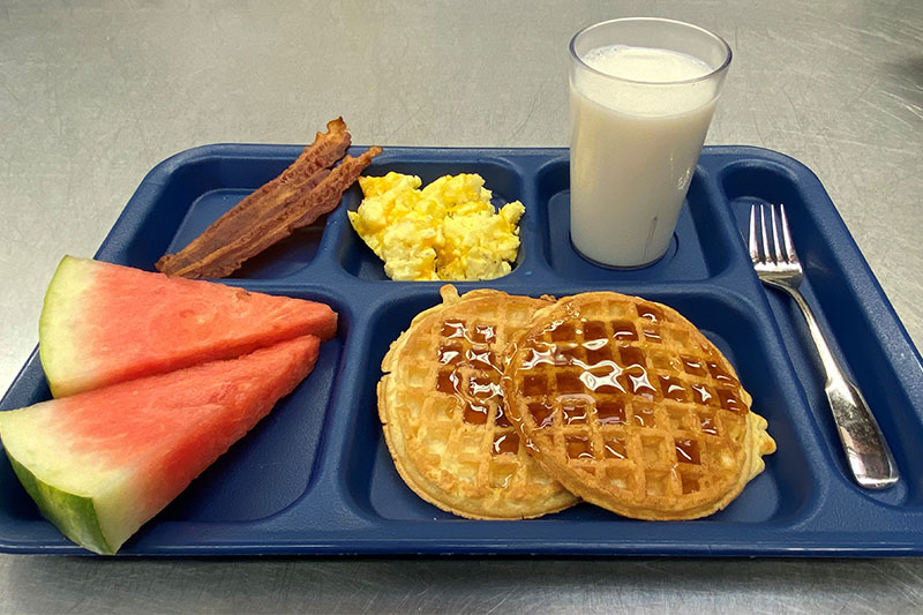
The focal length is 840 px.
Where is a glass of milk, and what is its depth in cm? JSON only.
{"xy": [637, 133], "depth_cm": 35.4}
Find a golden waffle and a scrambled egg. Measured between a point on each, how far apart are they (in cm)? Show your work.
Golden waffle: at (633, 407), depth ≈ 33.3 cm
Scrambled egg: at (437, 227), depth ≈ 42.2 cm
Gap in the image plane ≈ 11.4 cm
Depth gap = 42.2 − 33.3 = 8.9 cm
Straight-line distance = √(gap in the image plane² + depth gap²) = √(11.4² + 8.9²) = 14.5 cm
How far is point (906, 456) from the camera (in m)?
0.332
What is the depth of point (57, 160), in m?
0.547
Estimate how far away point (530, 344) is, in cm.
34.9
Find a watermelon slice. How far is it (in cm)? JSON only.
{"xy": [156, 323], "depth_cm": 35.7}
